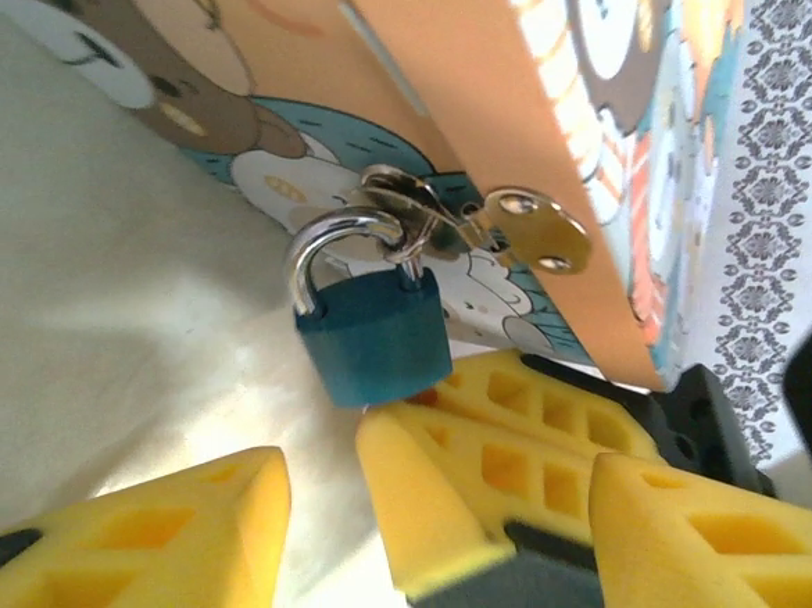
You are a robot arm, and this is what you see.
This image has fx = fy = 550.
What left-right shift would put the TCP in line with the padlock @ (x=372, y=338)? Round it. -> Approximately 1cm left.
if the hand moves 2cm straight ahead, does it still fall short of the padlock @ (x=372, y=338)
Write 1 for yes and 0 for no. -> 0
